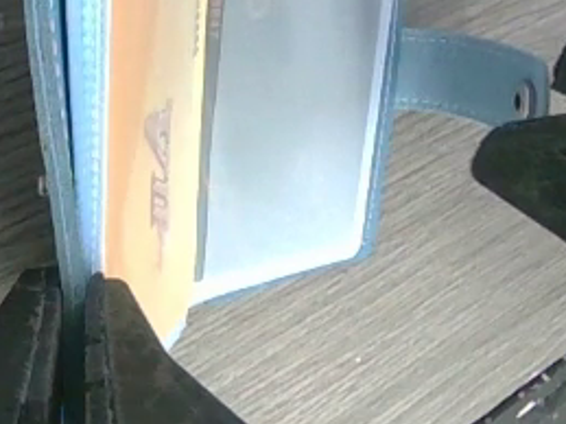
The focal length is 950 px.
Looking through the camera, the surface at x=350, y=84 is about 23.3 centimetres away.
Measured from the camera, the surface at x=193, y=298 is 21.5 centimetres away.
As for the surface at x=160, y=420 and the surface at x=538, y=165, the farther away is the surface at x=538, y=165.
